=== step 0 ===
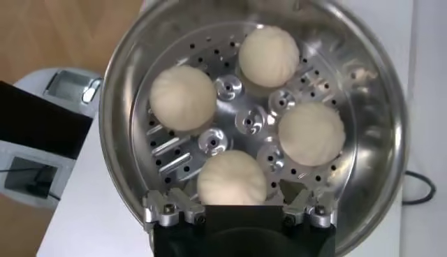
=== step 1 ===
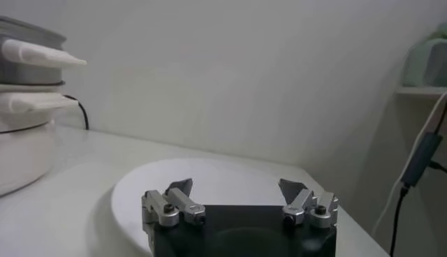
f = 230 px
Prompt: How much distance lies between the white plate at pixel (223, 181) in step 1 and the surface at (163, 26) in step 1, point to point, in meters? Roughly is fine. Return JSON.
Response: {"result_m": 0.44}

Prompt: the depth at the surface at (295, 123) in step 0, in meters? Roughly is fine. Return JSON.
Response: {"result_m": 0.25}

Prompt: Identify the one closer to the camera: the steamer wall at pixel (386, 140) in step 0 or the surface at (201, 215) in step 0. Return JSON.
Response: {"result": "surface at (201, 215) in step 0"}

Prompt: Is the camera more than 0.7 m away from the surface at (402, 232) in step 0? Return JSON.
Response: {"result": false}

